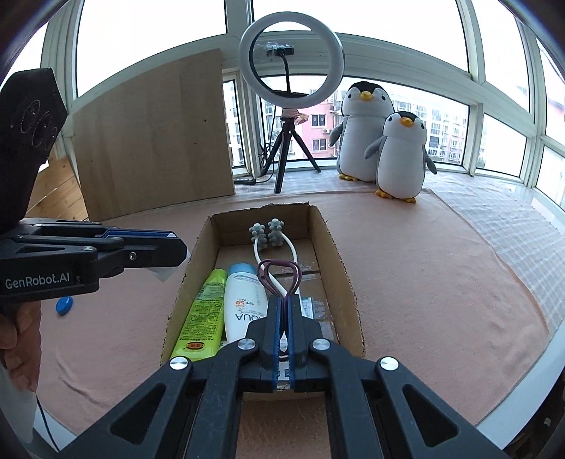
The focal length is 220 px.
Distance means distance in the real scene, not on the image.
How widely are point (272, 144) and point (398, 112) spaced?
1.154 feet

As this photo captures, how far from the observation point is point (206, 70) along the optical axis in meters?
0.392

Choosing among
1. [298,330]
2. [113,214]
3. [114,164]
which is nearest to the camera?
[298,330]

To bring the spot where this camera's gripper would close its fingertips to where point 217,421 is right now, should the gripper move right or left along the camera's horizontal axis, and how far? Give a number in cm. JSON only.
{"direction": "left", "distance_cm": 1.9}

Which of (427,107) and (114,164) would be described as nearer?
(114,164)

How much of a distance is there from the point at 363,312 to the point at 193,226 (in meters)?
0.369

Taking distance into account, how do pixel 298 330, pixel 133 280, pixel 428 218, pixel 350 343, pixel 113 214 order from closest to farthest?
pixel 298 330 < pixel 350 343 < pixel 133 280 < pixel 428 218 < pixel 113 214

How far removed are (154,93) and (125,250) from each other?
572 mm

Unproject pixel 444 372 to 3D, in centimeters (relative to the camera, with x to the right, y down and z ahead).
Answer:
(17.6, 14.1, 15.8)

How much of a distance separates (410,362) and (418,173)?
15.83 inches

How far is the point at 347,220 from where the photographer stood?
0.405 meters

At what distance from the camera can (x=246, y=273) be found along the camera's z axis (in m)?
0.256

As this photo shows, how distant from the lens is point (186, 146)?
48.0cm

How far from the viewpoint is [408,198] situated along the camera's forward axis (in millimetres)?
451

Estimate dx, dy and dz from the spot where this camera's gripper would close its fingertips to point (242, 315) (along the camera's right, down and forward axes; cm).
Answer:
(-3.8, 2.6, 5.5)

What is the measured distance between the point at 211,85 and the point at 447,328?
66.6cm

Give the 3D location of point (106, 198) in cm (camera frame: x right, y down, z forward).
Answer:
(-56.3, -14.5, 51.2)

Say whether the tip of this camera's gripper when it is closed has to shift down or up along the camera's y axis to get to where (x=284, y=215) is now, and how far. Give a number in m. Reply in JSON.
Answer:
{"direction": "up", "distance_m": 0.082}

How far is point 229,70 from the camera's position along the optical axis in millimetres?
423

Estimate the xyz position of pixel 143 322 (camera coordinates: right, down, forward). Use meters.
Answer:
(-0.196, 0.109, 0.246)

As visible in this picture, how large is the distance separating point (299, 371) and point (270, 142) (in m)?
0.607

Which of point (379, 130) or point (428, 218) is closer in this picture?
point (428, 218)

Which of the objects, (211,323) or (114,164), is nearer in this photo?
(211,323)

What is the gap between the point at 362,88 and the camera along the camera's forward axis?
1.445 ft

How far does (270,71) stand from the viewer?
0.427m

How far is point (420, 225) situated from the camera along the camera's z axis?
0.377m

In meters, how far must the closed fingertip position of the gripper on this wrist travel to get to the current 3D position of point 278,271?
0.176
